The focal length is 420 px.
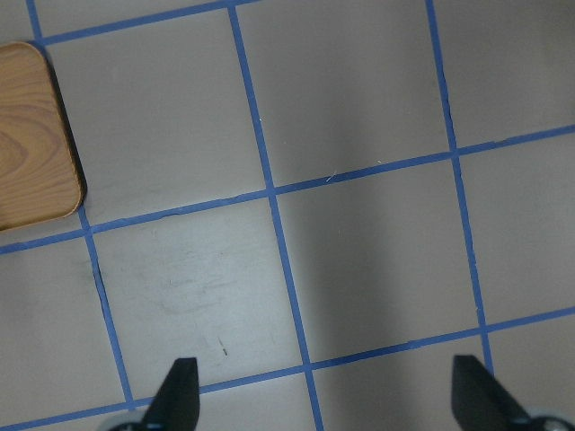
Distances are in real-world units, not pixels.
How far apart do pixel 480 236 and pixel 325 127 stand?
247 millimetres

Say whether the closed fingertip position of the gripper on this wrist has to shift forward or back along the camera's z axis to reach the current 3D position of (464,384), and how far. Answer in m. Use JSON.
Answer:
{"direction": "back", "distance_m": 0.025}

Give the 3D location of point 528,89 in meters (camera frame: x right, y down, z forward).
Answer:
(0.303, -0.160, 0.529)

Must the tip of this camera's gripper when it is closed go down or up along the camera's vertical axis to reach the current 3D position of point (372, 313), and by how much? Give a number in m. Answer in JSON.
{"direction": "down", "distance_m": 0.073}

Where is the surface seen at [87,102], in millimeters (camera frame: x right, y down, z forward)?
(-254, -140, 518)

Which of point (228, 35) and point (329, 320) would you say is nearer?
point (228, 35)

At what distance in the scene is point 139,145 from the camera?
0.52 m

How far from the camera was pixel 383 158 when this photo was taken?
1.747 feet

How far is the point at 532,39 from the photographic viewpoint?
523 mm

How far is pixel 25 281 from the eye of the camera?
1.757 ft

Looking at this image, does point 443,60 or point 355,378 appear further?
point 355,378

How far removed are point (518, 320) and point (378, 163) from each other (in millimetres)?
283

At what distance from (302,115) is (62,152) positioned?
0.30 m

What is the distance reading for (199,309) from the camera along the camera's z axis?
0.54 metres

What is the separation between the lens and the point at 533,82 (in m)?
0.53

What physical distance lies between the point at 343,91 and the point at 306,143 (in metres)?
0.08

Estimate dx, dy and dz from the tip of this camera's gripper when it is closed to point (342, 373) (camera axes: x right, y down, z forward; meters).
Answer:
(0.057, 0.154, 0.395)

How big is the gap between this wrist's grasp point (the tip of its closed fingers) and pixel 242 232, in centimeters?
38.5

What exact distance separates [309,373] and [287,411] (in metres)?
0.06

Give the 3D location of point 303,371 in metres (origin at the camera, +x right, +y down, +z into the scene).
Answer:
(0.016, 0.209, 0.554)

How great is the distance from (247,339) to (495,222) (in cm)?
36.0

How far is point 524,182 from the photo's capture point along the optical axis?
53.9 centimetres

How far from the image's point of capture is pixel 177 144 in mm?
525

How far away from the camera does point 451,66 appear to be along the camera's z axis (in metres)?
0.52
